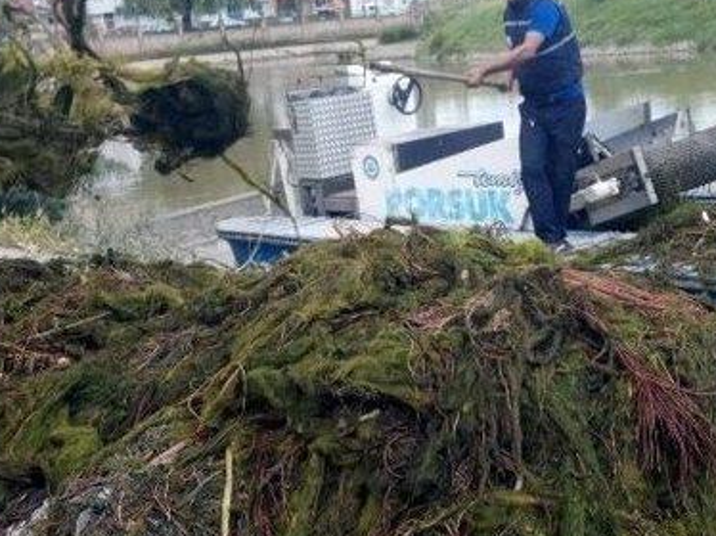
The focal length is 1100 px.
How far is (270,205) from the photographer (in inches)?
383

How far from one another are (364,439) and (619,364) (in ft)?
2.77

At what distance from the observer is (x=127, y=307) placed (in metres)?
5.44

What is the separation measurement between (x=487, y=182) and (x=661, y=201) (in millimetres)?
1303

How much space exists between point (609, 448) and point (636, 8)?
34.0 metres

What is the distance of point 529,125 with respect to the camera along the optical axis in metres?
6.70

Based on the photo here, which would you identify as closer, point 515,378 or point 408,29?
point 515,378

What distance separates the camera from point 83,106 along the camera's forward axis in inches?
190

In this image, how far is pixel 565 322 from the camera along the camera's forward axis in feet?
11.6

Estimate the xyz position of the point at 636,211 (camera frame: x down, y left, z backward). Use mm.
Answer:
(-345, -1696, -6650)

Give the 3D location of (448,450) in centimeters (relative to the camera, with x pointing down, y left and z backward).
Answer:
(52, -26, -313)

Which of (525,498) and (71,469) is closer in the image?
(525,498)

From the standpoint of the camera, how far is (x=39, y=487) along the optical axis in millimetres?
4316

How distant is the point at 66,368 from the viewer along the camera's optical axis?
15.8 feet

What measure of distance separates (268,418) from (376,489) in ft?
1.81

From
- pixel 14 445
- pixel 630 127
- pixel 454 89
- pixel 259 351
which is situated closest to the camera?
pixel 259 351

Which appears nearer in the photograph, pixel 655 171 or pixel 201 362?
pixel 201 362

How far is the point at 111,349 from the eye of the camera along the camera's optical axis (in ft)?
16.2

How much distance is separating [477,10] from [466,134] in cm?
3472

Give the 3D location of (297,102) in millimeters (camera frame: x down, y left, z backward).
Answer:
(-1359, 491, -9194)

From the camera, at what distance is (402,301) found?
3.81 metres

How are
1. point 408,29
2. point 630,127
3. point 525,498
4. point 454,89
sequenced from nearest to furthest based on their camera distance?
1. point 525,498
2. point 630,127
3. point 454,89
4. point 408,29

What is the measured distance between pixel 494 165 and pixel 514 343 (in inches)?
168
